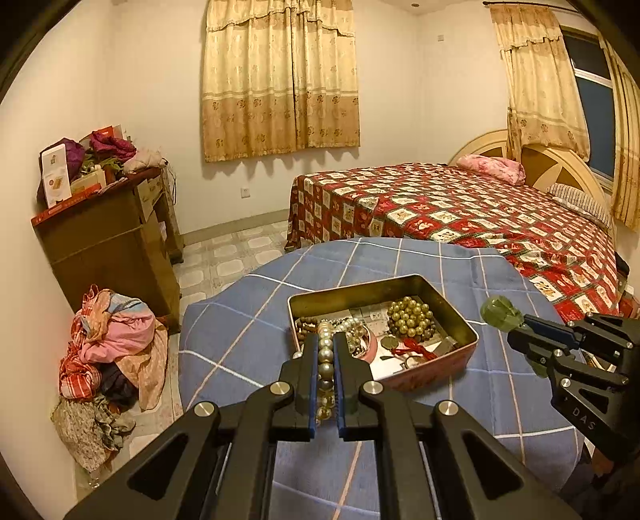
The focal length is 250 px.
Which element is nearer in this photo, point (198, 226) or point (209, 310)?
point (209, 310)

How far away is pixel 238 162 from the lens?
6.248 feet

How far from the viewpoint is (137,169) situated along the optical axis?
3.210 feet

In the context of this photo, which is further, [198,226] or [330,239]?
[198,226]

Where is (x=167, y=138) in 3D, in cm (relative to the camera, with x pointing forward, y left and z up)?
(149.0, 127.4, 112.6)

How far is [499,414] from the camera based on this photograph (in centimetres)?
18.6

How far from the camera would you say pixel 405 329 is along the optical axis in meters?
0.294

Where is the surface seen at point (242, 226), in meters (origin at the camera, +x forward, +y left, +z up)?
(2.213, 0.757, 0.468)

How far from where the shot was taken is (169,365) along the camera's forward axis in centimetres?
91.2

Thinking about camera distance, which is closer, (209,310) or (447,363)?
(447,363)

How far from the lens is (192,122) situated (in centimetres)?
152.4

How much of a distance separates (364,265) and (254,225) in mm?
2009

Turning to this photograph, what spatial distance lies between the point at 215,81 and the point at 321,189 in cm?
147.0

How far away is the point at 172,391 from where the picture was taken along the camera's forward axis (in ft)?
2.647

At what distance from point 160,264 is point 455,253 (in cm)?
123.6

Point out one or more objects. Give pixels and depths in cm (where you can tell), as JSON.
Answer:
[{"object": "green bracelet", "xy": [500, 314]}, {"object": "red tassel", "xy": [412, 348], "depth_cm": 26.6}, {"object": "wooden cabinet", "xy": [108, 248]}, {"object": "red patterned cover", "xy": [460, 212], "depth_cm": 70.6}]

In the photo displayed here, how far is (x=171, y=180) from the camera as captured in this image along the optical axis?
5.409ft

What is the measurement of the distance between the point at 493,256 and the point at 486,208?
0.564 m
